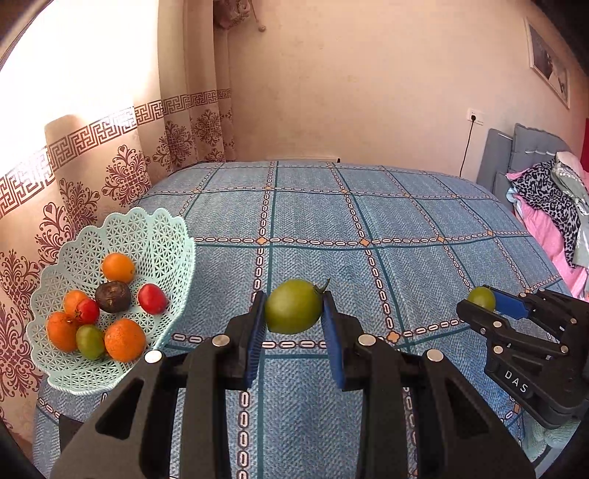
Between the blue patterned bedspread at (368,228) and the mint lattice basket at (158,236), which is at greater depth?
Answer: blue patterned bedspread
Tell me how far into the scene the green tomato at (293,311) sits, measured from the camera. Measure in inches. Number only.
Answer: 4.2
In three-dimensional space, how far apart are the dark fruit at (113,297) and the spot at pixel (335,63) in inches? Number only.
Answer: 50.0
